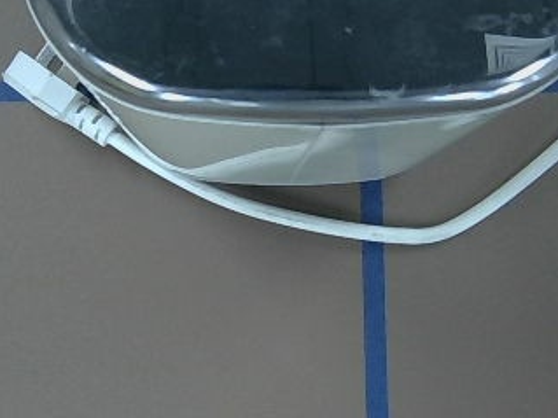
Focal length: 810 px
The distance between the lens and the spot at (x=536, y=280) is thirty-eight centimetres.
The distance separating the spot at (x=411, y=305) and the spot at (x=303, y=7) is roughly twenty-one centimetres.
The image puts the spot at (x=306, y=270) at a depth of thirty-eight centimetres.
